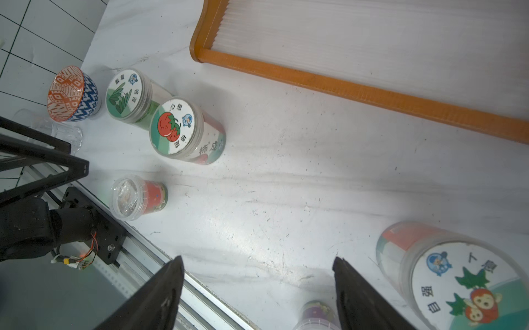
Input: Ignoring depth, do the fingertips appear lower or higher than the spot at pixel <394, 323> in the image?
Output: higher
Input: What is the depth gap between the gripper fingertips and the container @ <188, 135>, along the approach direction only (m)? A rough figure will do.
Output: approx. 0.18 meters
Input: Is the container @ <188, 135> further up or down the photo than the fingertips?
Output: up
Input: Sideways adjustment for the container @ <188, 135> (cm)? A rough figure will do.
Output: left: 9 centimeters
